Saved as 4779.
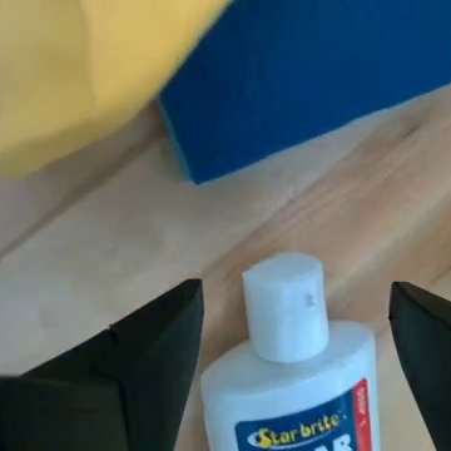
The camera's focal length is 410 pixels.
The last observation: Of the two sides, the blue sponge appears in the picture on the right.
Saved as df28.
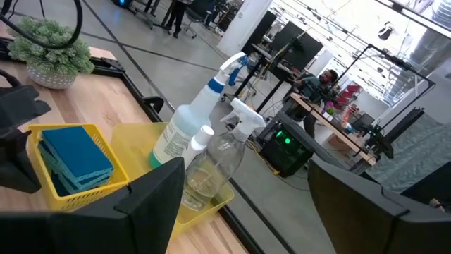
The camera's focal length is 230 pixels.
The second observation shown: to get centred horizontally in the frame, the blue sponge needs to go right.
